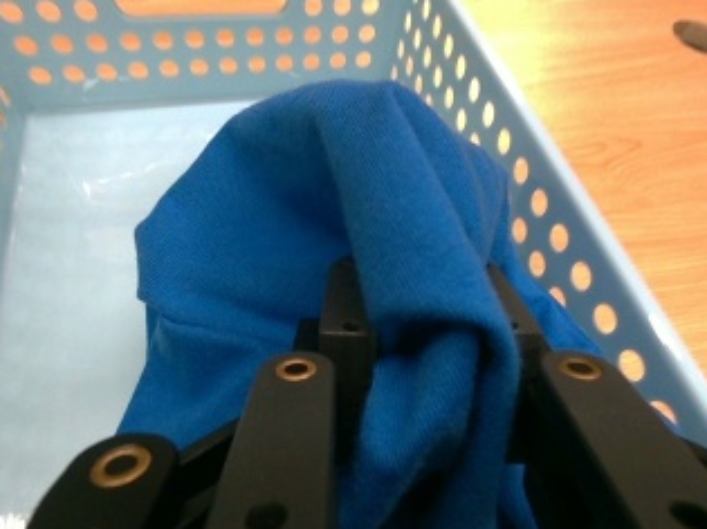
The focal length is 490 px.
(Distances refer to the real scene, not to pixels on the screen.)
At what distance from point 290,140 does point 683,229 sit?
0.838 feet

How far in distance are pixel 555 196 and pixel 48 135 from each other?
23.4 cm

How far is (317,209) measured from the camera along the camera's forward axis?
103 millimetres

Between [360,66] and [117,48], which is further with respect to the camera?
[360,66]

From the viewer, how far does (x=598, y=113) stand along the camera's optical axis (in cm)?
31.0

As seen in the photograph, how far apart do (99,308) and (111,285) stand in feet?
0.035

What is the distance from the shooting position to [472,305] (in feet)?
0.249

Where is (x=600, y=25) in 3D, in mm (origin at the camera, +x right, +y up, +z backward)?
(191, 185, -371)

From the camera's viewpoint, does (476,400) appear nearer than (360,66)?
Yes

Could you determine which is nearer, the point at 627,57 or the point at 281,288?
the point at 281,288

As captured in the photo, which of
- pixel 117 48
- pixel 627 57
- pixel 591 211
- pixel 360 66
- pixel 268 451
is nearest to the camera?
pixel 268 451

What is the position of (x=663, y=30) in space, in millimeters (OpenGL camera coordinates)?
(245, 186, -379)

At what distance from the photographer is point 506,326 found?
0.249ft

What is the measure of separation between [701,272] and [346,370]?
24.7 centimetres

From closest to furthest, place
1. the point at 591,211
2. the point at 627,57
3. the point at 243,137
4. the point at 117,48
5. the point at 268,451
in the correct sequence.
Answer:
the point at 268,451, the point at 243,137, the point at 591,211, the point at 117,48, the point at 627,57

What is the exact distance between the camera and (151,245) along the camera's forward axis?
0.111 meters

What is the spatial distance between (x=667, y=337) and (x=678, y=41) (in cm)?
35.9

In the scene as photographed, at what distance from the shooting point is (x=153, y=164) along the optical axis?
9.37 inches

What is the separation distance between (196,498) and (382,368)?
0.110ft

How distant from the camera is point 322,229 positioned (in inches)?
4.21

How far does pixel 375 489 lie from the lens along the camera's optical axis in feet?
0.236

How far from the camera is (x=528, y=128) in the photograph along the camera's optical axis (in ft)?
0.542

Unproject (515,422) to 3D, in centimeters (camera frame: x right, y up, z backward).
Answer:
(2.6, -2.5, -7.8)
